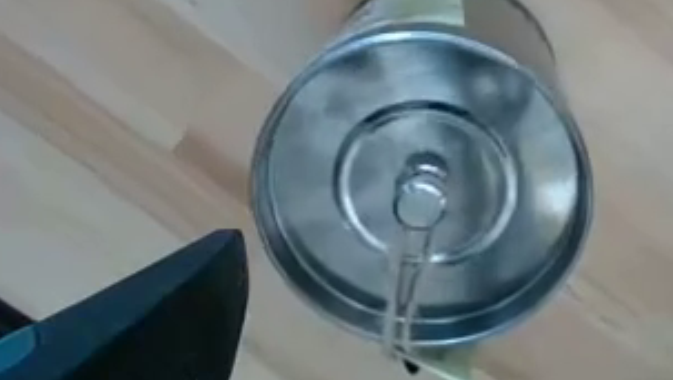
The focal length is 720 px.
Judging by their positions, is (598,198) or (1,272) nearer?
(598,198)

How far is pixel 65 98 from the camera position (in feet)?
0.881

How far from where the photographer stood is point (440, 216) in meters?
0.161

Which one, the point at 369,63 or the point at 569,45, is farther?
the point at 569,45

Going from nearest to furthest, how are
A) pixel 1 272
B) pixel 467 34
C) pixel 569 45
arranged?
1. pixel 467 34
2. pixel 569 45
3. pixel 1 272

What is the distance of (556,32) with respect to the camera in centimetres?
22.4

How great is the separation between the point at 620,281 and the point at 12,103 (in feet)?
0.741

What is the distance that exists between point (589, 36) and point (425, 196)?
102 millimetres

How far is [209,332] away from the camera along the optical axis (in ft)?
0.318

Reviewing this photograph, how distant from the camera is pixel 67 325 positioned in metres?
0.081

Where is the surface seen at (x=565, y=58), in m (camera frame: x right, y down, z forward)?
(0.075, -0.043, 0.227)

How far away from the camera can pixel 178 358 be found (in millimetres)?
90

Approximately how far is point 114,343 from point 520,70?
0.100 metres

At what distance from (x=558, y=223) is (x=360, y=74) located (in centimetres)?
5.6

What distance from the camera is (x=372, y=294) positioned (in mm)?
173

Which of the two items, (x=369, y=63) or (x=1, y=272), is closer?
(x=369, y=63)

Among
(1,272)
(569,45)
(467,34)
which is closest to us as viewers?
(467,34)

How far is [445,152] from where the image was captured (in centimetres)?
15.7

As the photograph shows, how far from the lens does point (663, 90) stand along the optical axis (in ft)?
0.736

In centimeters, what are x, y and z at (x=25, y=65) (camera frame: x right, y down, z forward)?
(-10.4, -4.3, 26.6)

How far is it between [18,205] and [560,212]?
21.2cm

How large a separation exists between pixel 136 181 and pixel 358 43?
147 millimetres

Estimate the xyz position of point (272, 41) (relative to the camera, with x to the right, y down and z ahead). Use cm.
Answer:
(-2.0, -5.0, 24.5)
